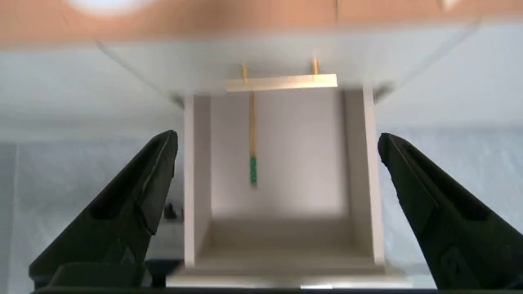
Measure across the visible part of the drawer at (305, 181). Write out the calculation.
Real span ~ 32.7 cm
Edges: (185, 184), (378, 180)
Span in the image = sqrt((378 - 185)**2 + (184 - 180)**2) = 193 px
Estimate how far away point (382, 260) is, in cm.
43.0
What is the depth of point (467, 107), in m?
0.611
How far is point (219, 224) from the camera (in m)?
0.597
